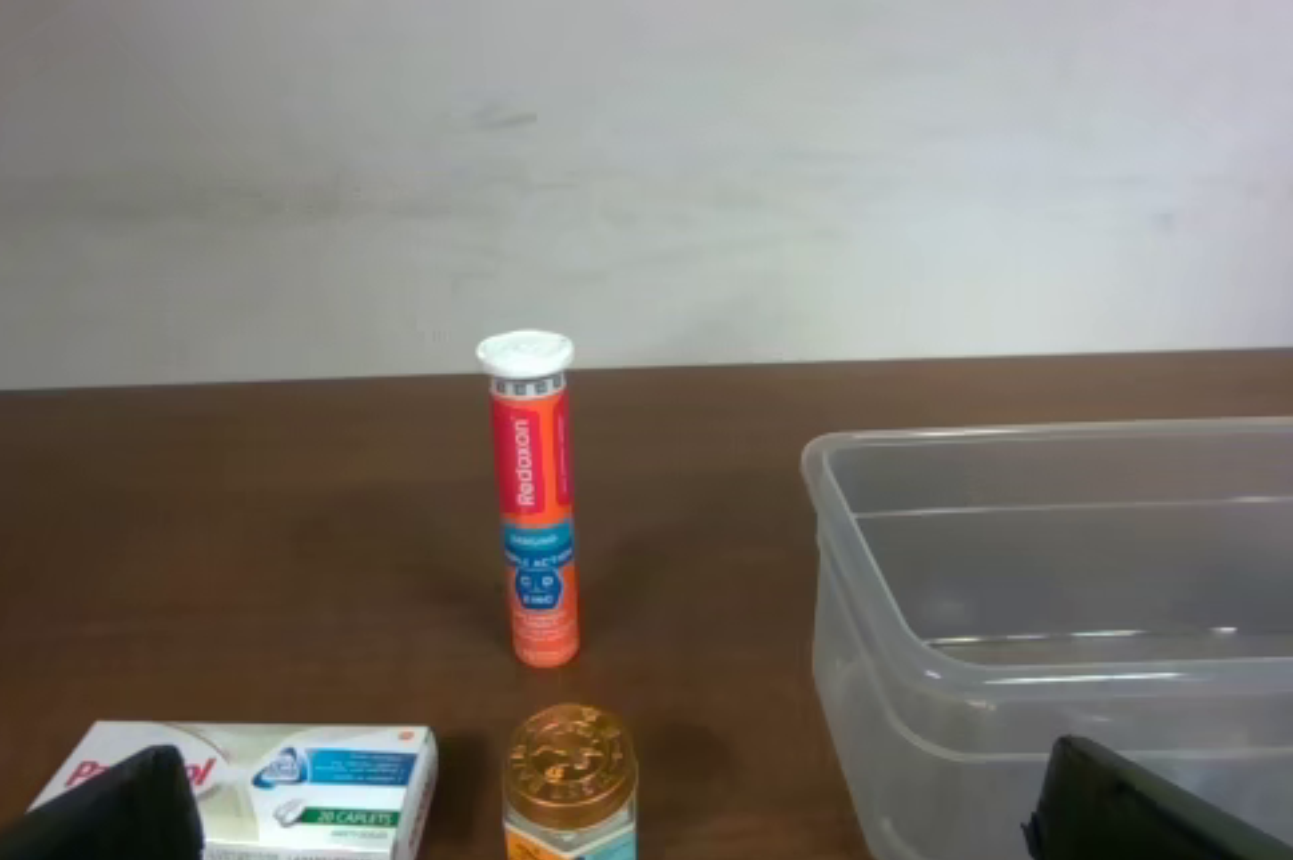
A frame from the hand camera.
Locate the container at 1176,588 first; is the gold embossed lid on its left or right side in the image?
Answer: left
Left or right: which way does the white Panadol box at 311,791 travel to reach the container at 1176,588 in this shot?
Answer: right
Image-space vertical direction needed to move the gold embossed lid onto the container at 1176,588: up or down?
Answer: up
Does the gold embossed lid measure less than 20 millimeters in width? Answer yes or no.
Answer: no
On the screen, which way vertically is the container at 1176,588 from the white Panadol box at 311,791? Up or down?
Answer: up
